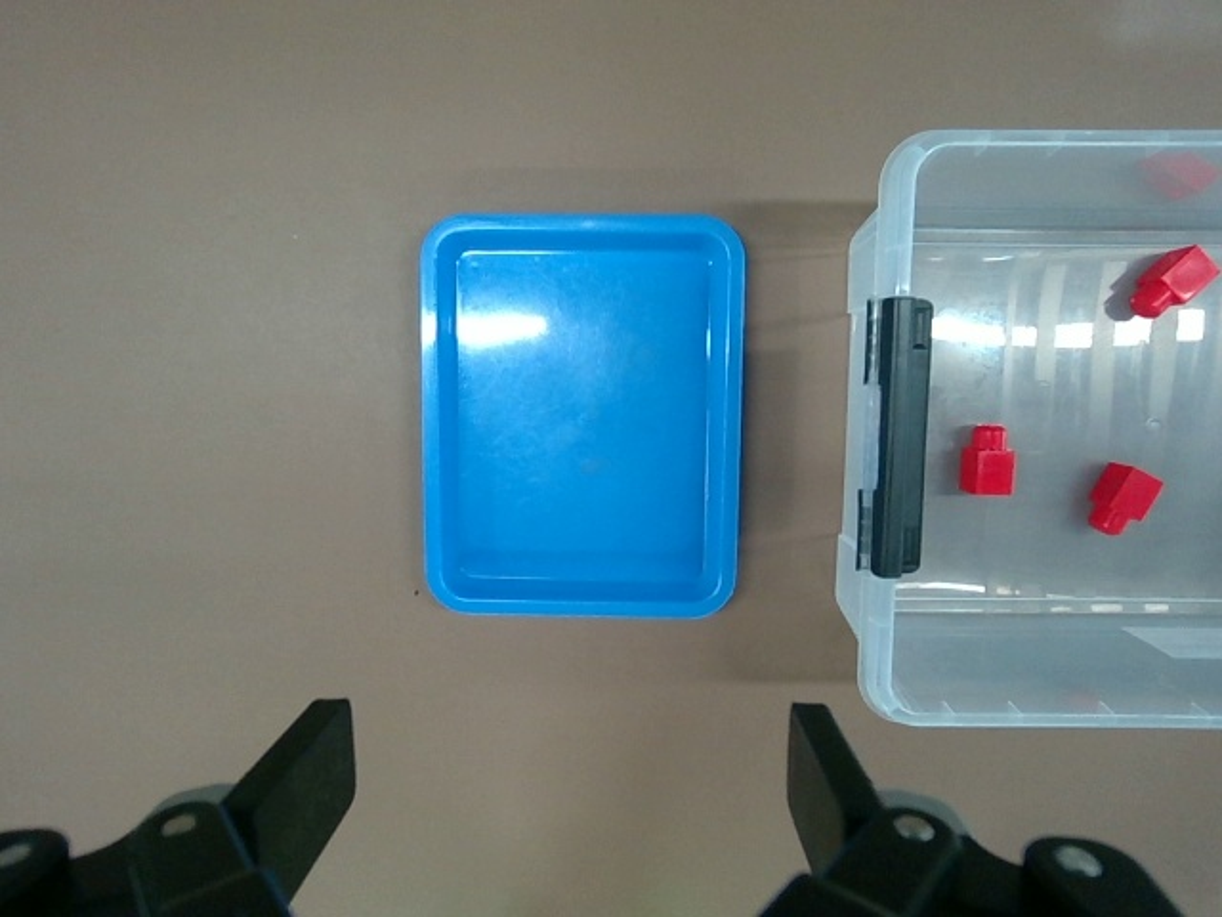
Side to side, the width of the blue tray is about 26 cm.
